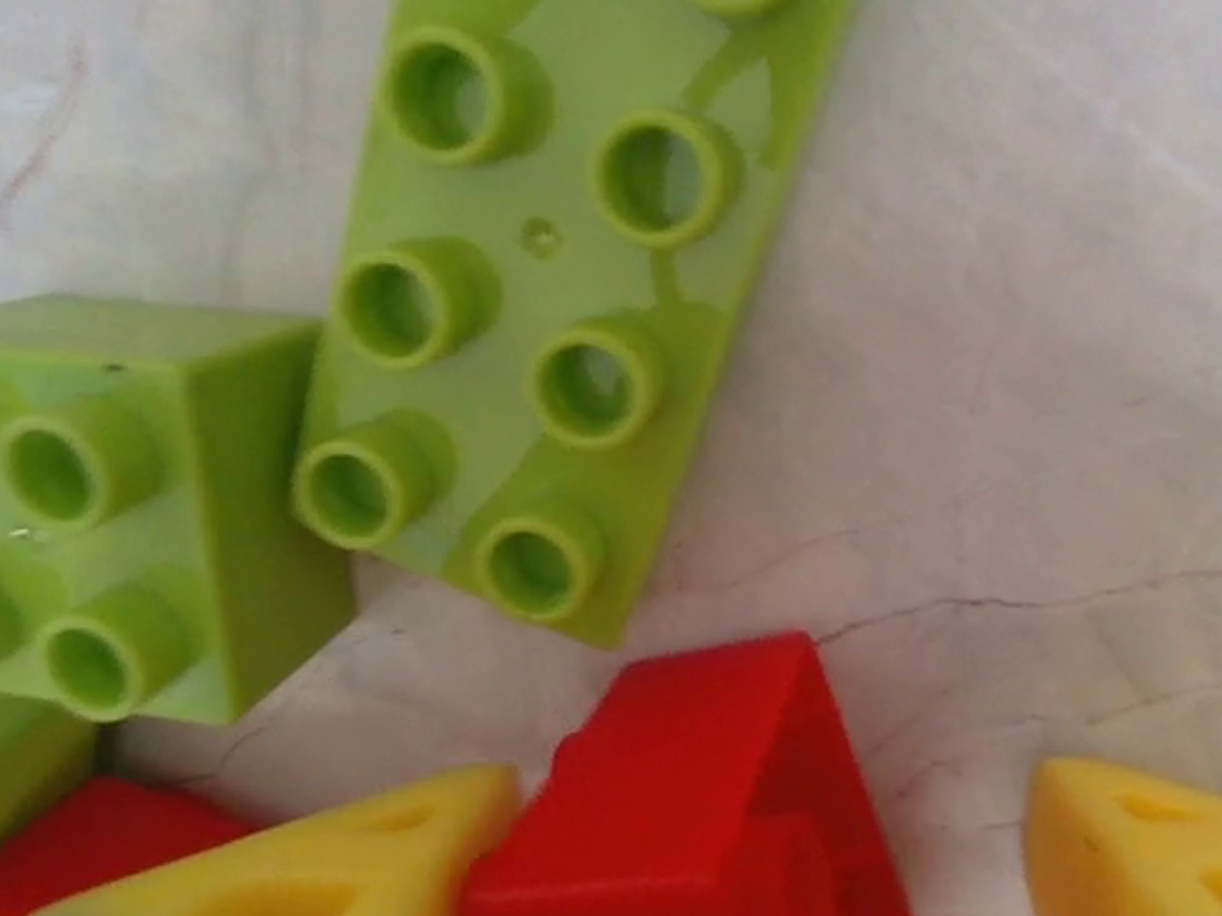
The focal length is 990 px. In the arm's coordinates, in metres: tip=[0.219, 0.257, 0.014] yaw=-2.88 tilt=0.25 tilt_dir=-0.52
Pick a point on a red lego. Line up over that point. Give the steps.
Red lego: pixel (696, 887)
Spot straight below the gripper: (781, 787)
Error right in the image ≈ 0.001 m
Error up in the image ≈ 0.015 m, ignoring height (the point only appears below the landing spot because of the viewpoint)
Image right, in the arm's axes = (cos(yaw), sin(yaw)) = (cos(-2.88), sin(-2.88)) = (-0.966, -0.259)
Image up, in the arm's axes = (-sin(yaw), cos(yaw)) = (0.259, -0.966)
Move = error right × image right + error up × image up = 0.001 × (-0.966, -0.259) + 0.015 × (0.259, -0.966) = (0.003, -0.015) m
New position = tip + move = (0.219, 0.257) + (0.003, -0.015) = (0.222, 0.242) m
Length of the move = √(0.003² + (-0.015)²) = 0.015 m
Lined up already (within 0.02 m)? 0.015 < 0.02, so yes
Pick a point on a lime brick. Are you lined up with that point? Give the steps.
Lime brick: pixel (149, 580)
Spot straight below the gripper: (781, 787)
Error right in the image ≈ -0.048 m
Error up in the image ≈ 0.027 m
Image right, in the arm's axes = (cos(yaw), sin(yaw)) = (cos(-2.88), sin(-2.88)) = (-0.966, -0.259)
Image up, in the arm's axes = (-sin(yaw), cos(yaw)) = (0.259, -0.966)
Move = error right × image right + error up × image up = -0.048 × (-0.966, -0.259) + 0.027 × (0.259, -0.966) = (0.053, -0.014) m
New position = tip + move = (0.219, 0.257) + (0.053, -0.014) = (0.272, 0.243) m
Length of the move = √(0.053² + (-0.014)²) = 0.055 m
Lined up (within 0.02 m)? 0.055 ≥ 0.02, so no
